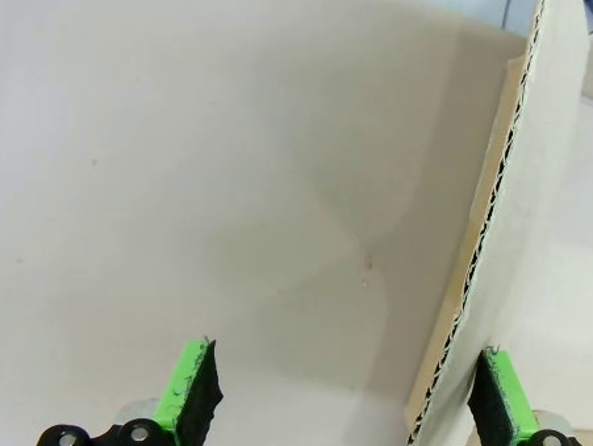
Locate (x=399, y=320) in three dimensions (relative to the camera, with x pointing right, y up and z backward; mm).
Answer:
(68, -65, -308)

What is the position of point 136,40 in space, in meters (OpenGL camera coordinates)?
(-0.106, 0.120, -0.287)

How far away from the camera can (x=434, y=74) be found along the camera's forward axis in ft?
0.931

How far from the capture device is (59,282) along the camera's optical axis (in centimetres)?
31.4

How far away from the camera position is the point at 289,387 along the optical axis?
318 mm

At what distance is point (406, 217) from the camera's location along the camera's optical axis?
298 millimetres

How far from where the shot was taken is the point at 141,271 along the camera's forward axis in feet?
1.017

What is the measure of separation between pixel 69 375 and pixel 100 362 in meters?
0.034

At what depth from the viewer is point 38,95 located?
29.4cm

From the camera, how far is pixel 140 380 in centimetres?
32.3

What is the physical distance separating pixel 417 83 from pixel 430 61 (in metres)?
0.017

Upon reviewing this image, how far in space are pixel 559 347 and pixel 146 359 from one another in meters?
0.299

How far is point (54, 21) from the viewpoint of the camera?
0.286 metres

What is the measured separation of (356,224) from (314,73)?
0.099m

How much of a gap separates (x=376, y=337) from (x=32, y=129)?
28.1 cm

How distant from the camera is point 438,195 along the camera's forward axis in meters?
0.295

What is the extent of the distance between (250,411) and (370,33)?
0.269m

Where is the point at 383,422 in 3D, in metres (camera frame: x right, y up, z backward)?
(0.062, -0.145, -0.321)
